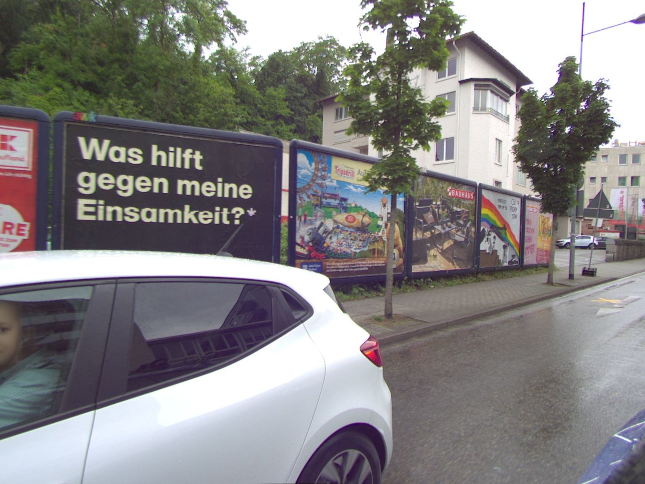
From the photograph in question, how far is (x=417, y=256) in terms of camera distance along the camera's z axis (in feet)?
35.4

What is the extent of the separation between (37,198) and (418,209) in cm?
841

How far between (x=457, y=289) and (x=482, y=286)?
1.16 m

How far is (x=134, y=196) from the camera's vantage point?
6.70 metres

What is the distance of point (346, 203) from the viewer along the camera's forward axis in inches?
349

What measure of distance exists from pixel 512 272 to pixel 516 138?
4.79 m

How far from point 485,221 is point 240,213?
9.23m

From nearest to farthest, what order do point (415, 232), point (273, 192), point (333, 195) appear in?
point (273, 192), point (333, 195), point (415, 232)

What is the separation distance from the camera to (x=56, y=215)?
615cm

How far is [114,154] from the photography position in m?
6.57

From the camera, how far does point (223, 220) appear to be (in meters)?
7.33

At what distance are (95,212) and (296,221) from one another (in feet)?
11.4

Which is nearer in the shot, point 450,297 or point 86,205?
point 86,205

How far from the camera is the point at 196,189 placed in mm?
7144

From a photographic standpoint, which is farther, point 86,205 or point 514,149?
point 514,149

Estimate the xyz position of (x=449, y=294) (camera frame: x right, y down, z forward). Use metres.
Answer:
(3.09, 1.23, 9.90)

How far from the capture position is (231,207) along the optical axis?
24.3ft

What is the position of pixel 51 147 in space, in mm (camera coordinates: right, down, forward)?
(-4362, -1464, 6242)

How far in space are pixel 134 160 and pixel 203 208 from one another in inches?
54.5

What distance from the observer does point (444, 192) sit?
1160cm

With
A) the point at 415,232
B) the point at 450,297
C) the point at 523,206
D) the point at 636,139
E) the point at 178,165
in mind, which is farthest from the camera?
the point at 636,139

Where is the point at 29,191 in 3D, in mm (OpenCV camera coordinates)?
(-4605, -761, 6094)

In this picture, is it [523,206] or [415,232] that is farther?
[523,206]
